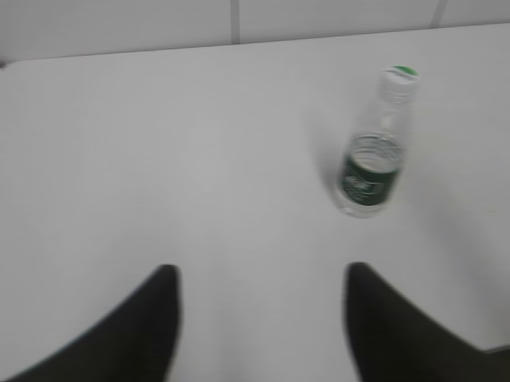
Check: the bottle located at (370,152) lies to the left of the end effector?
no
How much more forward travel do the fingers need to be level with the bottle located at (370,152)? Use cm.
roughly 26 centimeters
